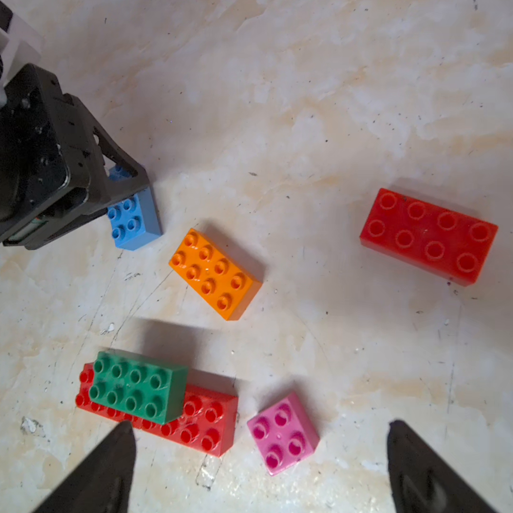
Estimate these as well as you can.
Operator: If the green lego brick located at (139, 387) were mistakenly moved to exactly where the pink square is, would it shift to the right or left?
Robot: Right.
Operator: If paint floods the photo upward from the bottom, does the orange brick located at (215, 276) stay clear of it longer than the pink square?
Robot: Yes.
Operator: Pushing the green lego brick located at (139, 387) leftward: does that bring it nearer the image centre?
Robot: No.
